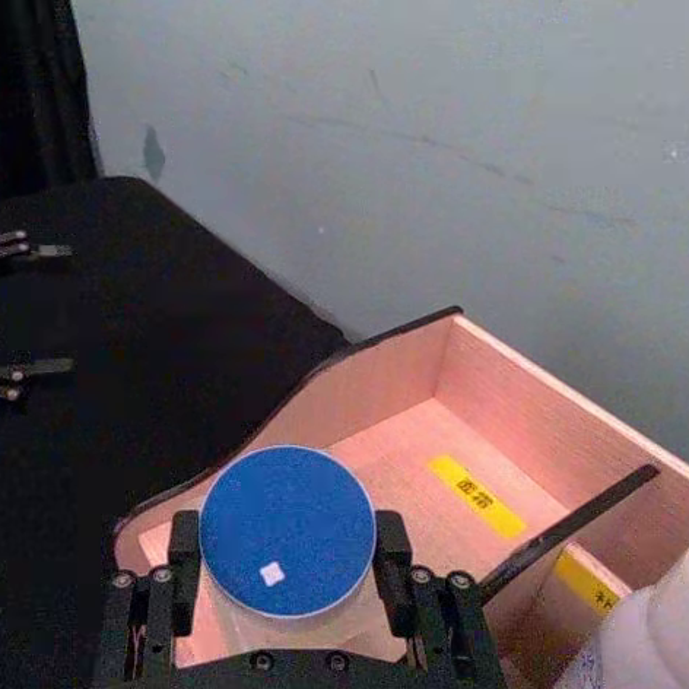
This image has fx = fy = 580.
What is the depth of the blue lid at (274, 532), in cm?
15.3
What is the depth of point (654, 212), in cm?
26.1
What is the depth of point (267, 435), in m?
0.259
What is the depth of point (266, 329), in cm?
50.9
